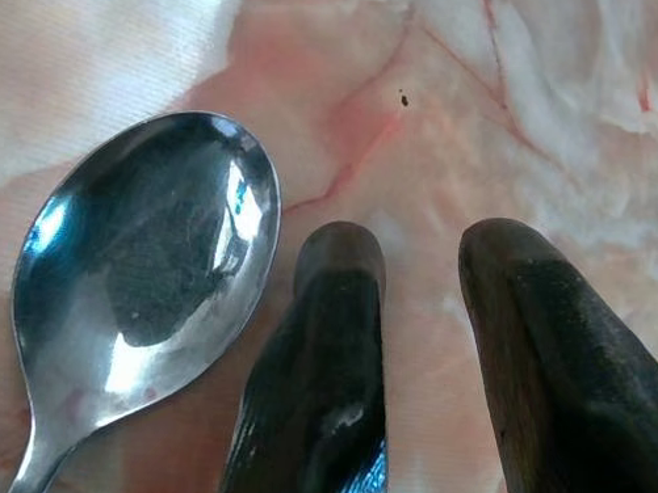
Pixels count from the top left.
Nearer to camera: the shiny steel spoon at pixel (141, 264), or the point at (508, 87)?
shiny steel spoon at pixel (141, 264)
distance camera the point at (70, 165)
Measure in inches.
3.9
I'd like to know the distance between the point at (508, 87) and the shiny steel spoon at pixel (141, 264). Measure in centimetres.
13.9
